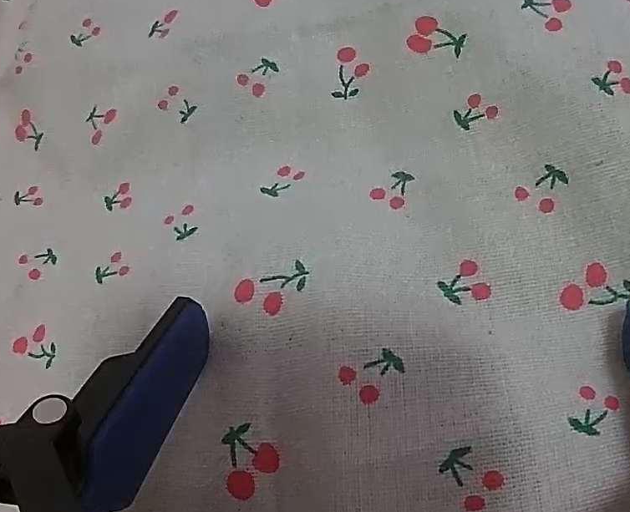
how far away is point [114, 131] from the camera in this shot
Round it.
6 inches.
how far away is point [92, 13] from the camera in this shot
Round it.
7 inches.
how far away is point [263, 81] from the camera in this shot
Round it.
6 inches.
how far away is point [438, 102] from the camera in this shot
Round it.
5 inches.
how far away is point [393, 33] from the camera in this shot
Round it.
6 inches.
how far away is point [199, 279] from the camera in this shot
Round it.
5 inches.
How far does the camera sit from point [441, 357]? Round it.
4 inches.
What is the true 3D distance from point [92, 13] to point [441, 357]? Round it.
7 inches.
